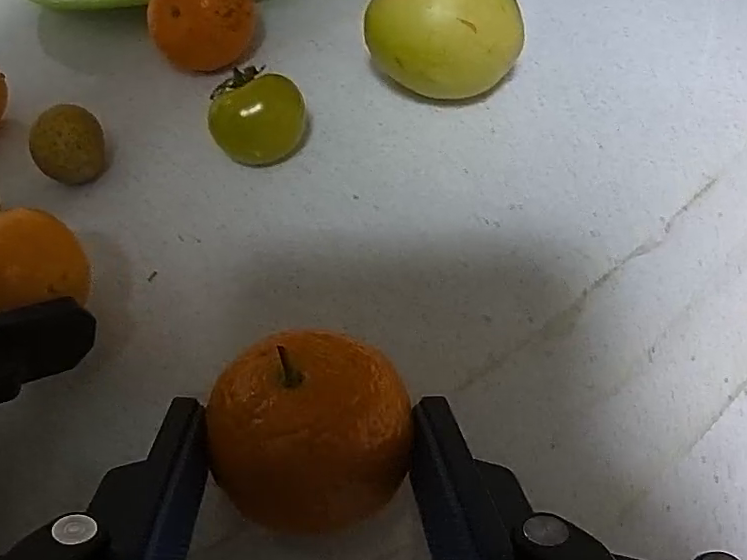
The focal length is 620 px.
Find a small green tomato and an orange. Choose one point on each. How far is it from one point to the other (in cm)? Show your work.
Small green tomato: pixel (257, 111), depth ~ 17.8 cm
Orange: pixel (307, 418), depth ~ 10.0 cm
Offset in the image plane ~ 7.0 cm
Depth offset = 17.8 - 10.0 = 7.8 cm
Straight-line distance = sqrt(offset in the image plane**2 + depth offset**2) = sqrt(7.0**2 + 7.8**2) = 10.5 cm
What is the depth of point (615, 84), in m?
0.200
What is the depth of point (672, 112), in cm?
18.9
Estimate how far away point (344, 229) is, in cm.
17.5
